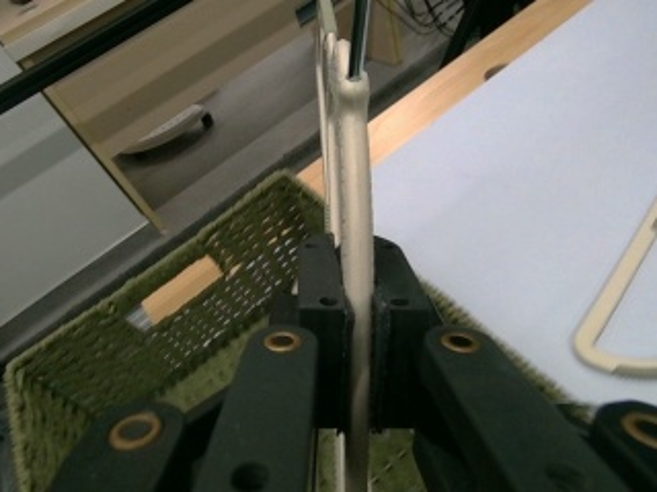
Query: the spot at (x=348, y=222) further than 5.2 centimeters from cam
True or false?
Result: True.
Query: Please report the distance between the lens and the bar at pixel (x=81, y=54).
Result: 88.1 centimeters.
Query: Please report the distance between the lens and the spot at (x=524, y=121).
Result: 50.3 centimeters.
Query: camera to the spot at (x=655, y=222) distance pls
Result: 37.8 centimeters.
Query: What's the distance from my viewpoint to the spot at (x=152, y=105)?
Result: 135.2 centimeters.
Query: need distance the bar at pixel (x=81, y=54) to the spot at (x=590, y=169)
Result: 93.5 centimeters.
